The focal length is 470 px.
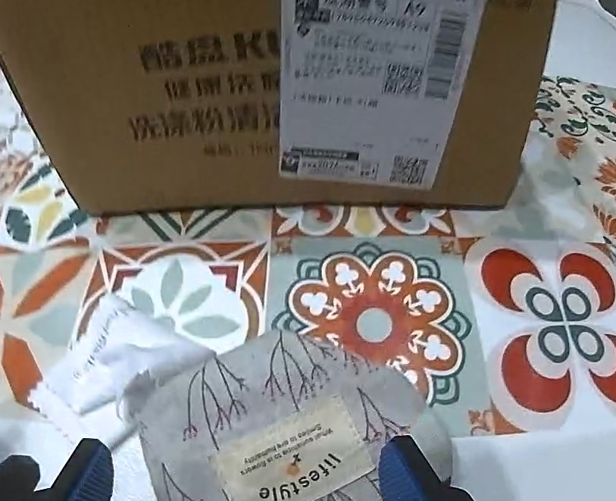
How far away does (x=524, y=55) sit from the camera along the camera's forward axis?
16.1 cm

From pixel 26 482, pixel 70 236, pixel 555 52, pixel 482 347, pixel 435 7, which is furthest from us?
pixel 555 52

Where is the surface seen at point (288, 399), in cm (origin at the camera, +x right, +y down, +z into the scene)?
(-0.6, 4.7, 14.3)

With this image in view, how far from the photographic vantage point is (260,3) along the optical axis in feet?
0.494

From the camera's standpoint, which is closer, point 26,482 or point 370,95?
point 26,482

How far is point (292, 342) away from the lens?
152 millimetres

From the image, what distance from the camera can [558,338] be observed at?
18.1 cm

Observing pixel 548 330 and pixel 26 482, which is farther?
pixel 548 330

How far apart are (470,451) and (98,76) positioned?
20.5 cm

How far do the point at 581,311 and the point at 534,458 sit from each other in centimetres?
7.6

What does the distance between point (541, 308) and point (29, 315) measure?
24.1cm

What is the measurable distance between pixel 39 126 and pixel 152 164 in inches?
2.28

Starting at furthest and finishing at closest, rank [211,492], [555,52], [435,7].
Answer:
[555,52], [435,7], [211,492]

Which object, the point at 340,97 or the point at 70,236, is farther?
the point at 70,236

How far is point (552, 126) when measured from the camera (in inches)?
11.21

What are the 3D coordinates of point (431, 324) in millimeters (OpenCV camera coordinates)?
(52, 29, 187)

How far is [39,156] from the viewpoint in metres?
0.289

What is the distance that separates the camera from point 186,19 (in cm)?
15.4

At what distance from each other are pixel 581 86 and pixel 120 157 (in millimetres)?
356

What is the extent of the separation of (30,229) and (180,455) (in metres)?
0.183

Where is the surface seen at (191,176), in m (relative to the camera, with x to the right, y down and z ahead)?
(-0.054, -0.036, 0.216)

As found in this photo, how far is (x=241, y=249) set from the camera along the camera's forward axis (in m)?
0.218

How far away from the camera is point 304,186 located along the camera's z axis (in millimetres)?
220
